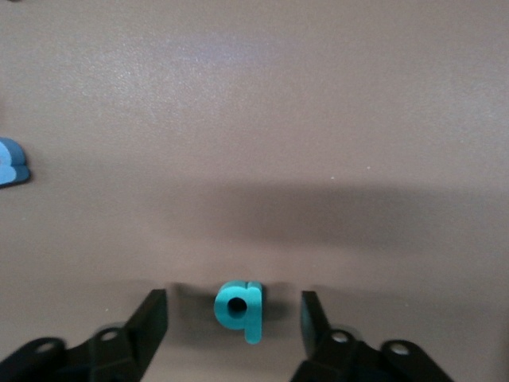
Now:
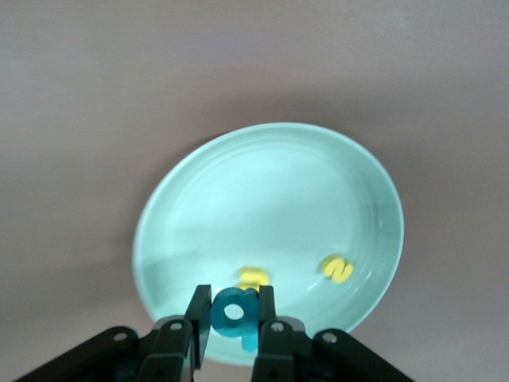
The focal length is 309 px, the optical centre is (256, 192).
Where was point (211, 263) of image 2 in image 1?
out of view
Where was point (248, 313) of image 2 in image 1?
moved
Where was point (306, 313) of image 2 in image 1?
out of view
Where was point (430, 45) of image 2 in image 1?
out of view
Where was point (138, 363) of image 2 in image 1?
on the gripper
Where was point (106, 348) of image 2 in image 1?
on the gripper
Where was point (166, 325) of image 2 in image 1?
on the gripper
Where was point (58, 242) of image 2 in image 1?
[457, 278]
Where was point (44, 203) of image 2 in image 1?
[471, 223]
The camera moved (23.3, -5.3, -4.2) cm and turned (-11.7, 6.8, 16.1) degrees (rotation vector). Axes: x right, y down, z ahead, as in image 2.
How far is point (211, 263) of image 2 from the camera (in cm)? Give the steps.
Same point in image 1: out of view, so can't triangulate
Depth ~ 24.1 cm
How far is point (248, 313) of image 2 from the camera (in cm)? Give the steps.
Same point in image 1: it moved, so can't triangulate
Depth ~ 14.5 cm
